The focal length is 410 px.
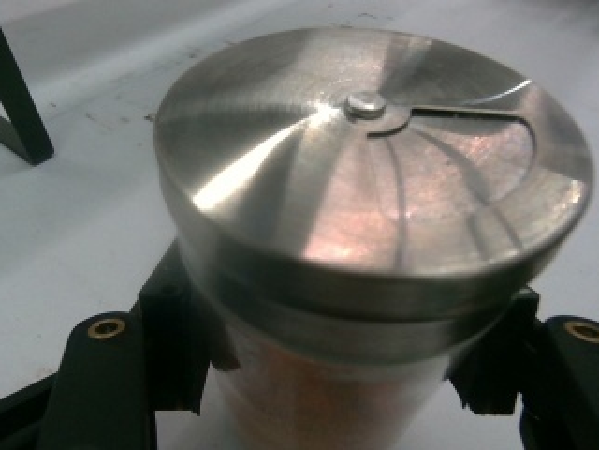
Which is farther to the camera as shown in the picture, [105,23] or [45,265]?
[105,23]

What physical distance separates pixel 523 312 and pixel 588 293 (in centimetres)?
11.2

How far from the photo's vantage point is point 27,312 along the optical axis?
0.135m

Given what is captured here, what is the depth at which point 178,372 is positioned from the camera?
76mm

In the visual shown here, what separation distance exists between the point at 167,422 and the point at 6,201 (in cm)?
12.4

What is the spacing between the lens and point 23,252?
152 millimetres

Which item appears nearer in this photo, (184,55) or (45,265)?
(45,265)

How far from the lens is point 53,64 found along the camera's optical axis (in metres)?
0.250

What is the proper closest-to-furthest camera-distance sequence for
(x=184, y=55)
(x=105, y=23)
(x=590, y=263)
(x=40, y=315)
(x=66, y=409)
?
(x=66, y=409) < (x=40, y=315) < (x=590, y=263) < (x=184, y=55) < (x=105, y=23)

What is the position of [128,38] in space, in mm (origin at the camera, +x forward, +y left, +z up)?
(281, 122, 133)

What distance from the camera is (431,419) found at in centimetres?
12.6

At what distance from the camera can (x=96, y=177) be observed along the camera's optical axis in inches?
7.22

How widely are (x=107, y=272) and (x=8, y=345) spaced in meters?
0.039

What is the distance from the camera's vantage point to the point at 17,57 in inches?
10.01

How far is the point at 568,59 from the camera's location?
0.309 metres

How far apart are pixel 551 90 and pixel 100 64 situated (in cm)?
29.4

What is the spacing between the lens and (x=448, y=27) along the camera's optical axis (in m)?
0.336

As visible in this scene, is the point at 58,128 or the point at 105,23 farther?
the point at 105,23

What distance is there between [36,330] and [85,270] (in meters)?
0.027

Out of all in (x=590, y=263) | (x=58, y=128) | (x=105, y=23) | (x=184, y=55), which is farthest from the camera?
(x=105, y=23)

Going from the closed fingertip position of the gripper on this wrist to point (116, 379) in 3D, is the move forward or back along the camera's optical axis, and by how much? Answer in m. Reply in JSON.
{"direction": "back", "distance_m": 0.061}

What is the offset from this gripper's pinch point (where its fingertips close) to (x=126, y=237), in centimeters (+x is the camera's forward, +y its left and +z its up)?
(4.8, 7.3, 0.3)

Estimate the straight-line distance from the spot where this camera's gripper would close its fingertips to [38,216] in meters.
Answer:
0.125

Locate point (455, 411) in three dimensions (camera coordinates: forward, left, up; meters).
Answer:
(0.128, -0.048, -0.057)

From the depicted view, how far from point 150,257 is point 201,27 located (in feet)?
0.721

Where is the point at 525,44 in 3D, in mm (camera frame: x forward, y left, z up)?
(323, -174, 140)

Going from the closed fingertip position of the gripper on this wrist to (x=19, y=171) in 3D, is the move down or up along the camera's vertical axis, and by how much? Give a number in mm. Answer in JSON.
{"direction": "up", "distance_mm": 33}
